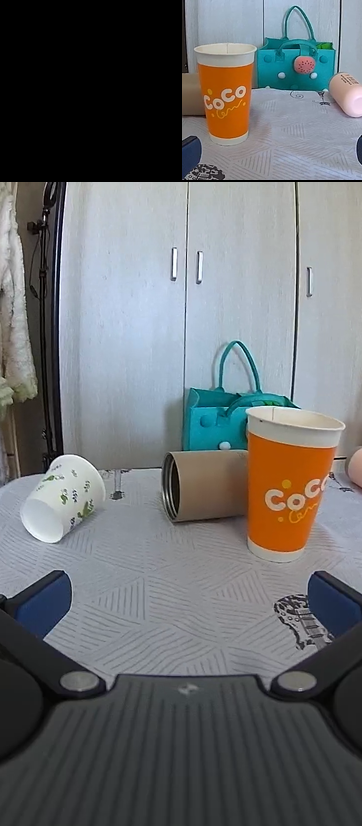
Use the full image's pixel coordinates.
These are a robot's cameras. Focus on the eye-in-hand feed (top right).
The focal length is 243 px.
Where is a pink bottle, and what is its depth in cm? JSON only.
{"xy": [350, 94], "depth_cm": 40.7}
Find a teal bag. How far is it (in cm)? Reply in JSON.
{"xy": [296, 64], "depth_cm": 85.8}
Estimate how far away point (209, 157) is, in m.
0.292
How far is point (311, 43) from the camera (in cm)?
95.4
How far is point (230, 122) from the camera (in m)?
0.316
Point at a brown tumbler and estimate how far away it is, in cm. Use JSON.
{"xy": [189, 94], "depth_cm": 37.9}
